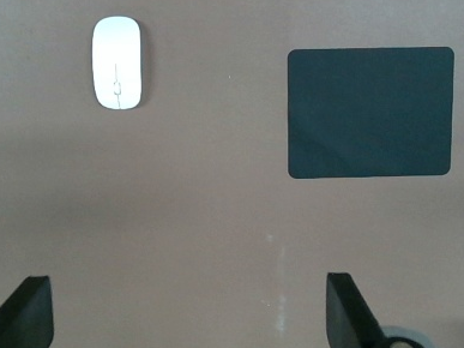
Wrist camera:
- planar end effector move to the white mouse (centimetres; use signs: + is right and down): (-11.6, -7.7)
